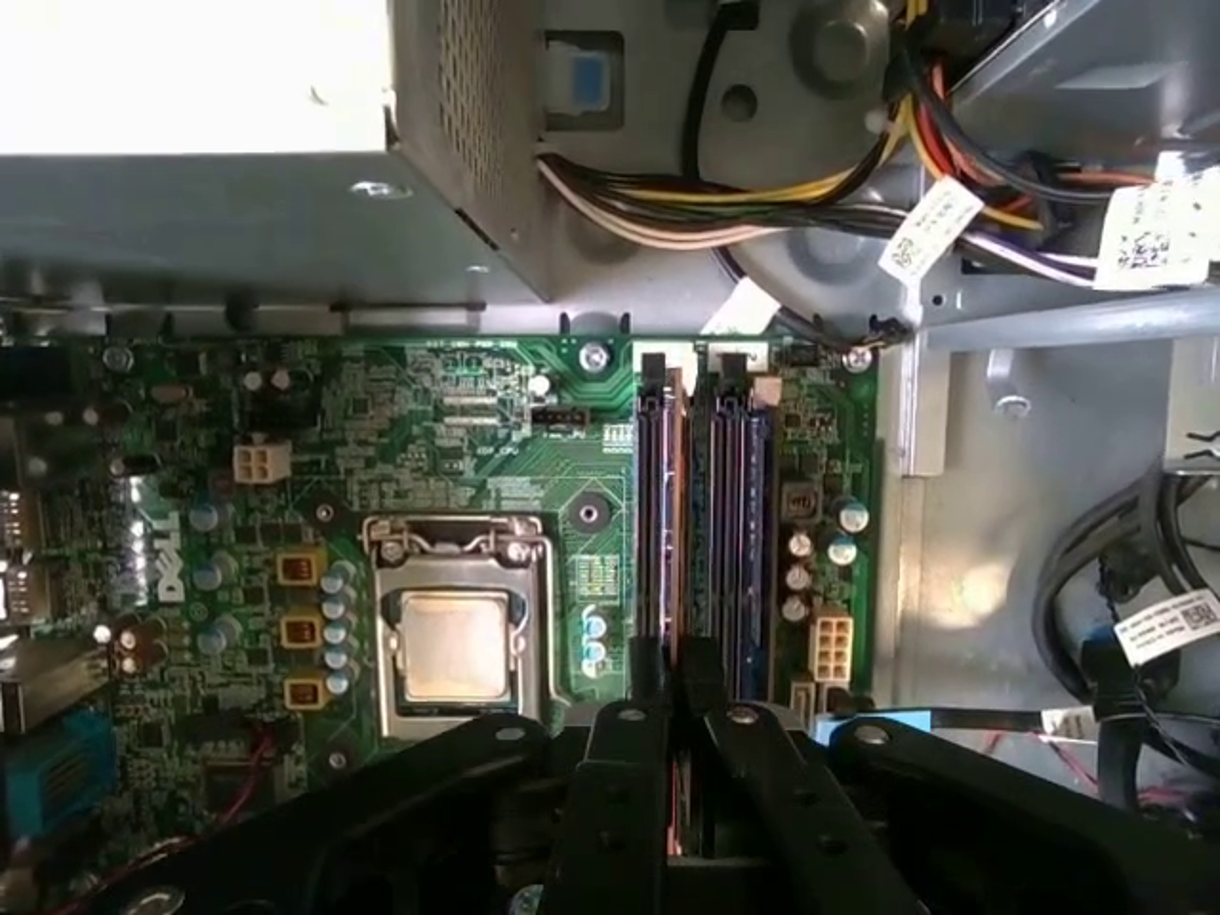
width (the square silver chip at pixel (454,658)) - 3.1 cm
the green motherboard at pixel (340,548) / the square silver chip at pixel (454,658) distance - 4.5 cm
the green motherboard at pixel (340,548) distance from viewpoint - 21.4 cm
